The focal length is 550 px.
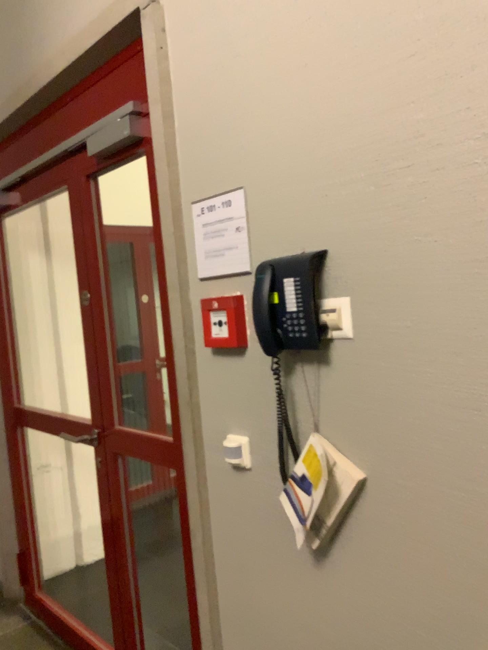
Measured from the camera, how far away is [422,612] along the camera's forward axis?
108cm

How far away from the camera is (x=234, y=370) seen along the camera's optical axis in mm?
1445

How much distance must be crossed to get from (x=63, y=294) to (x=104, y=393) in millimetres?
1347

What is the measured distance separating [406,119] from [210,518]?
1166mm

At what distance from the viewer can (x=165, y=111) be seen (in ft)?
5.14

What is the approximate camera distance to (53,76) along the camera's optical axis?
2008 mm

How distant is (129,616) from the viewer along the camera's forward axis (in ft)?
6.93

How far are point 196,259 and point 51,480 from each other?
2268 millimetres

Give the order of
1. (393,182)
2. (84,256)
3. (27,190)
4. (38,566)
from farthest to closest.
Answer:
(38,566)
(27,190)
(84,256)
(393,182)

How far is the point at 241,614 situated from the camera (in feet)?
4.91

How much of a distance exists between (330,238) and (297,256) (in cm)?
8

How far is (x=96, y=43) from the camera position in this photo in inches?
70.5

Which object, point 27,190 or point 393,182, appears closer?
point 393,182

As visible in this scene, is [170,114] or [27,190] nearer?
[170,114]

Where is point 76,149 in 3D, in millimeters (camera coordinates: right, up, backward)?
(-642, 648, -2100)

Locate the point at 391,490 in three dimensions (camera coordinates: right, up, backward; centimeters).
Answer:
(30, -35, -111)

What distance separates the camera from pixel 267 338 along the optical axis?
1.24 m

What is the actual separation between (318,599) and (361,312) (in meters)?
0.70

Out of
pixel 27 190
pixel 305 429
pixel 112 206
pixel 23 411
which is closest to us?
pixel 305 429

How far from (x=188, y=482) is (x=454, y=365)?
1016 mm

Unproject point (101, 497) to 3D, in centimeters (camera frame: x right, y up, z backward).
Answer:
(-54, -68, -207)

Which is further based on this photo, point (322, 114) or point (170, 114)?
point (170, 114)

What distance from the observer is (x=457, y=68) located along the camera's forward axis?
935 millimetres
